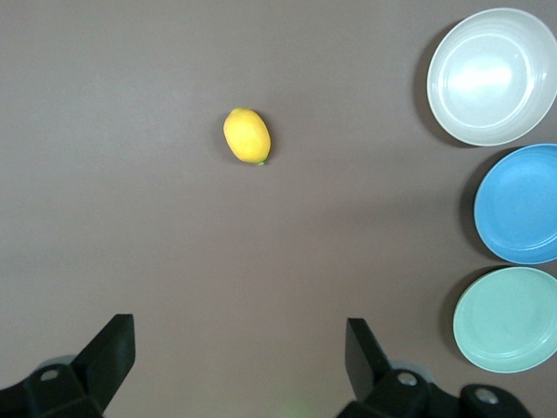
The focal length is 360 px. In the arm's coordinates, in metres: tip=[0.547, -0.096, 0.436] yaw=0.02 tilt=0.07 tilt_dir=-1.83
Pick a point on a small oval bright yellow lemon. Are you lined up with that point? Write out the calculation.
Small oval bright yellow lemon: at (245, 128)
Going straight down, the gripper lands at: (262, 195)
Gap right in the image ≈ -0.022 m
Gap up in the image ≈ 0.107 m
Image right, in the arm's axes = (cos(yaw), sin(yaw)) = (cos(0.02), sin(0.02)) = (1.000, 0.020)
Image up, in the arm's axes = (-sin(yaw), cos(yaw)) = (-0.020, 1.000)
Move = gap right × image right + gap up × image up = -0.022 × (1.000, 0.020) + 0.107 × (-0.020, 1.000) = (-0.024, 0.107) m
New position = tip + move = (0.547, -0.096) + (-0.024, 0.107) = (0.523, 0.011) m
Distance to move = √((-0.024)² + 0.107²) = 0.110 m
Lined up (within 0.02 m)? 0.110 ≥ 0.02, so no
